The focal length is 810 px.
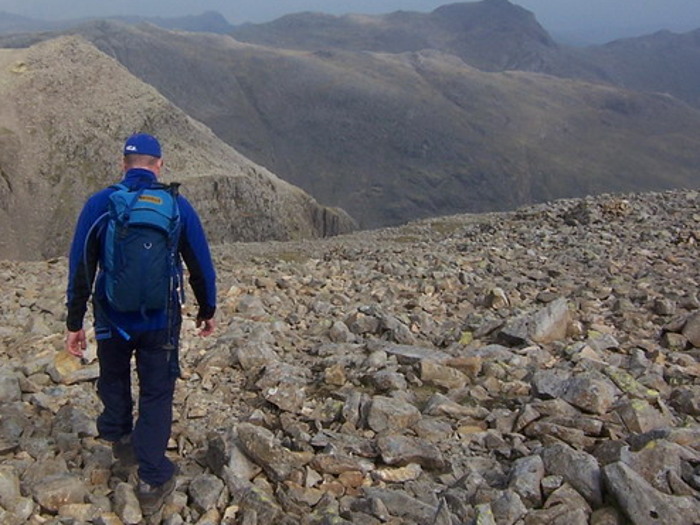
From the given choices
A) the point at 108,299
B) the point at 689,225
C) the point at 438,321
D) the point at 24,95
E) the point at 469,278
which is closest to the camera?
the point at 108,299

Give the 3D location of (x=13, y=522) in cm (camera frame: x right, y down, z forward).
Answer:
(-226, 176, 525)

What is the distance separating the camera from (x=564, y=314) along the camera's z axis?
9.90m

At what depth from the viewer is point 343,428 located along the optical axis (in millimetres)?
6949

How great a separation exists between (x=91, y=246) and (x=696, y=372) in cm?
601

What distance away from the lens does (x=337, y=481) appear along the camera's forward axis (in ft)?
19.8

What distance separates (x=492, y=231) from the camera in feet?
80.7

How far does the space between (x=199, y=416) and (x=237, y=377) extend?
0.94 metres

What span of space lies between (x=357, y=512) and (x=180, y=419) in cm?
231

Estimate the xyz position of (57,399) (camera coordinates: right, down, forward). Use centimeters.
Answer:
(-269, 127, 719)

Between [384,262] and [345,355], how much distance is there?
789 cm

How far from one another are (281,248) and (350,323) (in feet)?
82.2

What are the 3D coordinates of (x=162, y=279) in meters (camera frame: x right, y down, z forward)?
(-1.28, 0.12, 5.38)

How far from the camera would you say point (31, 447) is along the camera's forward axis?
6.30 metres

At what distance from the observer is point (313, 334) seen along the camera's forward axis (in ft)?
32.4

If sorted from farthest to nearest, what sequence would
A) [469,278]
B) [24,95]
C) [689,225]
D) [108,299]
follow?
[24,95] → [689,225] → [469,278] → [108,299]

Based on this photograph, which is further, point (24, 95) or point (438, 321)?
point (24, 95)

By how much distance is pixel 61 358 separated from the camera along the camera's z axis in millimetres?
8155

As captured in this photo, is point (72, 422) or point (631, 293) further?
point (631, 293)

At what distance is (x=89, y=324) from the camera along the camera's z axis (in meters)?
10.5

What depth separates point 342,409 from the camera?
284 inches

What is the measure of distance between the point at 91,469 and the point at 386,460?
88.2 inches

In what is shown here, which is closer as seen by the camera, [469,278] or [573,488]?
[573,488]
